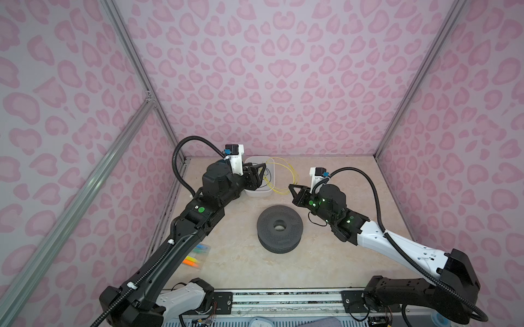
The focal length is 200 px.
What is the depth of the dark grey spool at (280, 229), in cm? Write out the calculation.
Edge pixels: (256, 229), (303, 229)
True size ≈ 20.1 cm
Apparent size = 303 − 256 = 47 px
Depth = focal length × true size ÷ apparent size = 200 × 20.1 ÷ 47 = 85.5 cm
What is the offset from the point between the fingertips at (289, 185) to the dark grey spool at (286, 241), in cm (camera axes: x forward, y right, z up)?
7.7, -0.7, -23.0
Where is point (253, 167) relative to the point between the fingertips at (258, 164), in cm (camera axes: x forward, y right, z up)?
-8.9, -1.0, -1.3
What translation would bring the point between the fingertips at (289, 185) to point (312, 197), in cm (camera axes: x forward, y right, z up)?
-9.7, 6.3, -3.4
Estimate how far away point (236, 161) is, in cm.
59.7
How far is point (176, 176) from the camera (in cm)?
48.0
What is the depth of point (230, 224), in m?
0.962
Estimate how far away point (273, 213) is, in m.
0.916
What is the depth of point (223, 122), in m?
1.082
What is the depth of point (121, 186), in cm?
78.6
